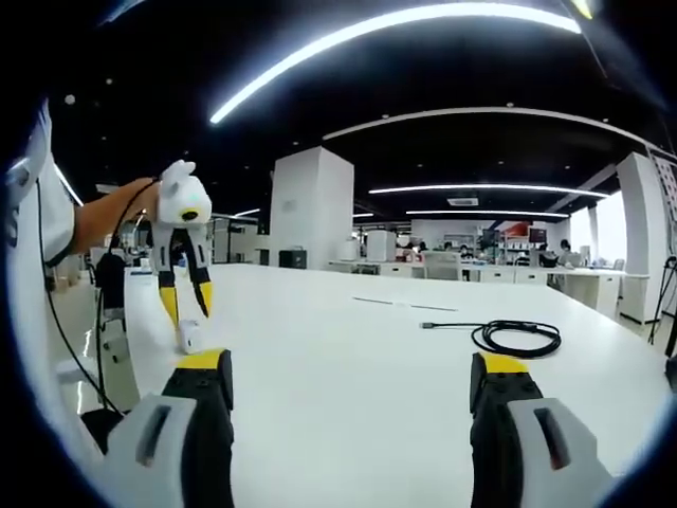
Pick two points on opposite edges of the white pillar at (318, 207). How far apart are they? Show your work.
Physical span ≈ 149.6 cm
Edges: (271, 206), (352, 209)
Apparent span = √((352 − 271)² + (209 − 206)²) = 81 px
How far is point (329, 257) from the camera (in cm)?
360.5
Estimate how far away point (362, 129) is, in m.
3.04
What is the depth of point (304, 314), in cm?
47.3
